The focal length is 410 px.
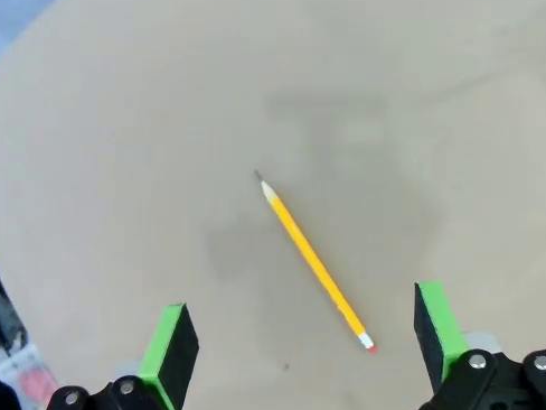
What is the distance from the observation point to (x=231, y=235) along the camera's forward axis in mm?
305

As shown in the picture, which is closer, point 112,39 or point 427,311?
point 427,311

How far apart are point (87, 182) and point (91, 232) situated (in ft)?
0.142

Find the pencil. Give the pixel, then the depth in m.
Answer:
(316, 262), 0.289 m

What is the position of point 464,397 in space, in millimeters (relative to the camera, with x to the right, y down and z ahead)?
(44, 45, 80)

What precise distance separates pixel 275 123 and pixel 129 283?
0.592 feet

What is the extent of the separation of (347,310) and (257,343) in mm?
78

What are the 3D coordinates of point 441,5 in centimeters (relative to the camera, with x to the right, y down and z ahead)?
(12.3, -14.7, 25.6)

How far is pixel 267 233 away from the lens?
0.299 meters

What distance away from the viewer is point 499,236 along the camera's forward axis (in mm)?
269

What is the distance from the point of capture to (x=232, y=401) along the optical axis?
0.323m

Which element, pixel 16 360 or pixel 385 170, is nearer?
pixel 385 170

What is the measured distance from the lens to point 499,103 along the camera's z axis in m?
0.257

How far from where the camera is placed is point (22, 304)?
0.355 metres

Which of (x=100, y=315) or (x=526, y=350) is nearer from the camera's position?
(x=526, y=350)

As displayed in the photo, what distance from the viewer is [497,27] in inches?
9.83

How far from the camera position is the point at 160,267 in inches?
12.56

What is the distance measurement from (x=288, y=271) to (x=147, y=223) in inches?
4.67
